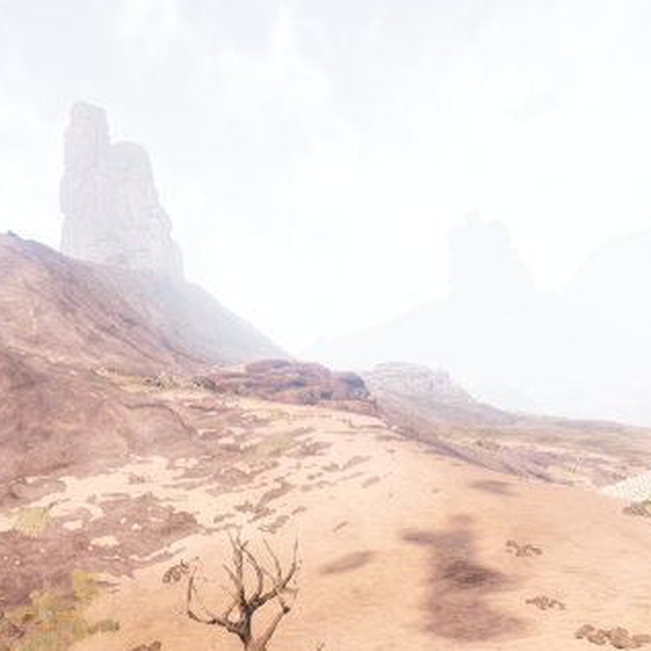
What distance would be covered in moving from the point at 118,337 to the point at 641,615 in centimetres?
3643

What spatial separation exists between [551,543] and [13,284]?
3656 cm

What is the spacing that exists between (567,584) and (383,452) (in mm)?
9525

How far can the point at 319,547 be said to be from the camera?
14.6m

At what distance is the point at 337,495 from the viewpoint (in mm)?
17486

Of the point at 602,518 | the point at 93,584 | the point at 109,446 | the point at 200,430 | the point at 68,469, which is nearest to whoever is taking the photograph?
the point at 93,584

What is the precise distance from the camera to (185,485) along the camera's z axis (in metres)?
19.1

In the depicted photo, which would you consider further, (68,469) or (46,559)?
(68,469)

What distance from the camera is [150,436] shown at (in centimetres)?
2262

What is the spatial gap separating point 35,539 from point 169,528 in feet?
11.1

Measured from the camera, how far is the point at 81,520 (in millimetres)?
16223

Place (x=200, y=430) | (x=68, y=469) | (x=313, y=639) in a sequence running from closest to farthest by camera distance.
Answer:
(x=313, y=639)
(x=68, y=469)
(x=200, y=430)

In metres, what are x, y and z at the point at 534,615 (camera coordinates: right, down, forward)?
(2.92, 4.26, 10.20)

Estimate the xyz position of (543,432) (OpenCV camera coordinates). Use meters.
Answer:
(18.06, 9.52, 61.36)

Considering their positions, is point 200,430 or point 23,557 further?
point 200,430

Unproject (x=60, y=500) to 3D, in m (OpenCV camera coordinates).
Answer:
(-7.52, 4.98, 17.35)

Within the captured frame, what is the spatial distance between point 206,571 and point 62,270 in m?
39.0

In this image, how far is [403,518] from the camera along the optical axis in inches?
615

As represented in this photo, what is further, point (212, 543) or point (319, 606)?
point (212, 543)

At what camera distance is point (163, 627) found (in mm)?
11391

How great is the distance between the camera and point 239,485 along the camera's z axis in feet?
62.7

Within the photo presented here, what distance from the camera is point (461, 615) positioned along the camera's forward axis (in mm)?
10380

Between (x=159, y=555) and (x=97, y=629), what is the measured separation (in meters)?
3.76
